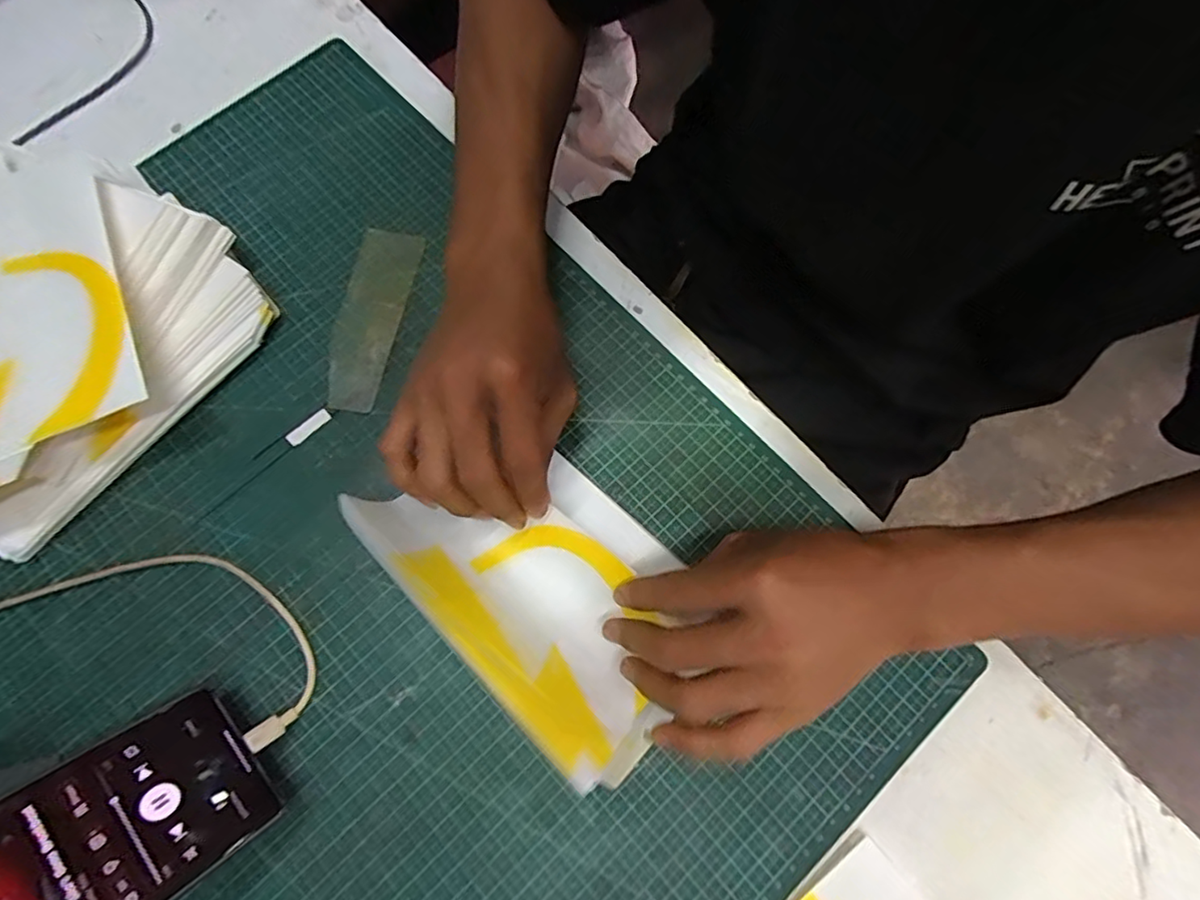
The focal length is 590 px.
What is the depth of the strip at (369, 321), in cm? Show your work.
Edge pixels: (397, 232), (339, 410)
Actual size ~ 11.8 cm
Apparent size = sqrt((397 - 339)**2 + (410 - 232)**2) = 187 px
Distance from the camera = focal length * actual size / apparent size = 590 * 11.8 / 187 = 37.2 cm
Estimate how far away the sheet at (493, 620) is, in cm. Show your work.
Edge pixels: (363, 499), (614, 788)
Actual size ~ 19.5 cm
Apparent size = sqrt((614 - 363)**2 + (788 - 499)**2) = 383 px
Distance from the camera = focal length * actual size / apparent size = 590 * 19.5 / 383 = 30.0 cm
